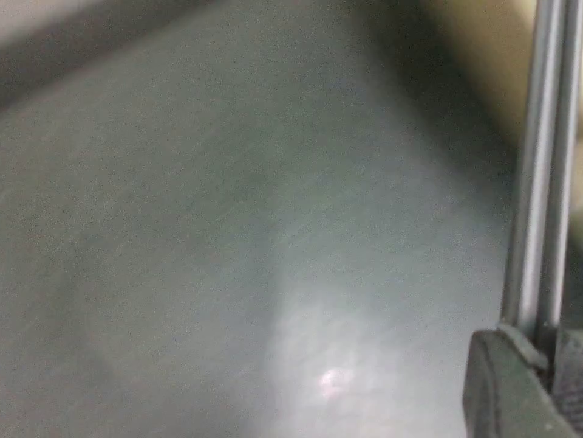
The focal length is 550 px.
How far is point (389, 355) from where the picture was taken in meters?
0.27

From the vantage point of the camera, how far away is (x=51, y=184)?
25.7 cm

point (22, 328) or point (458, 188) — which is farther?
point (458, 188)

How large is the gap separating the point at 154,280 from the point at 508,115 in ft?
0.72

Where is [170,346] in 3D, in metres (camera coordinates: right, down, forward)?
(-0.054, 0.057, 0.250)

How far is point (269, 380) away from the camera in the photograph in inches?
10.03

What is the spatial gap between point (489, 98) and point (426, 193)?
7.7cm

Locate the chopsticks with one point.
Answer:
(541, 182)

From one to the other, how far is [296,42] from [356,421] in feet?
0.66

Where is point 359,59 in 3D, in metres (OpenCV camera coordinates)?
(0.039, -0.090, 0.311)

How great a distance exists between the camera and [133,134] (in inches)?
10.68

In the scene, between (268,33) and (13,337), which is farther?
(268,33)

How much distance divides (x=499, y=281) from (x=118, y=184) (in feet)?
0.66

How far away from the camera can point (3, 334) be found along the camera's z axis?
0.24 metres

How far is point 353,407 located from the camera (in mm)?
260

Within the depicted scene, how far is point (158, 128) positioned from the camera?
0.901 feet

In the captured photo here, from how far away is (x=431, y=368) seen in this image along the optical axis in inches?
10.76
